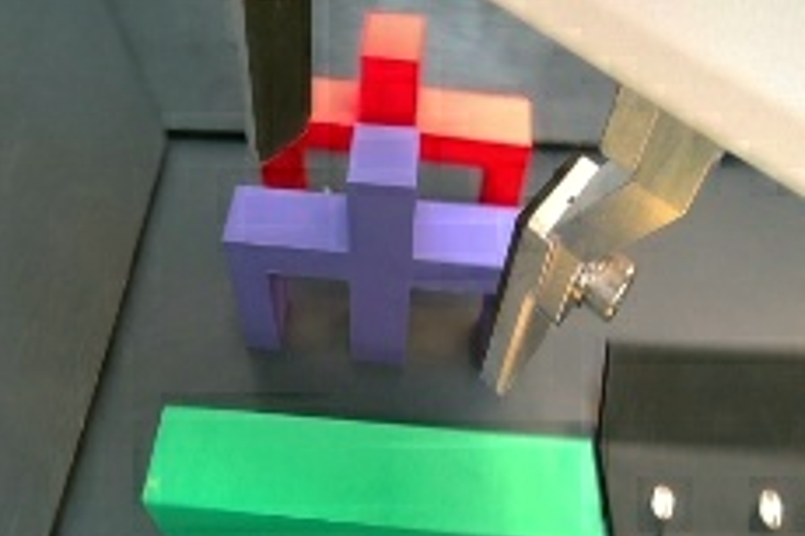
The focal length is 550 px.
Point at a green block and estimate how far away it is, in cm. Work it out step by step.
Pixel: (320, 488)
Endpoints: (149, 474), (599, 511)
Size in the image = √((599 − 149)² + (511 − 474)²) = 452 px
Physical size ≈ 19.8 cm
Depth = focal length × physical size ÷ size in the image = 550 × 19.8 ÷ 452 = 24.1 cm
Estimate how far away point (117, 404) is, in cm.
30.6
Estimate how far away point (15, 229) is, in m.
0.29
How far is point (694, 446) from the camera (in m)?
0.28
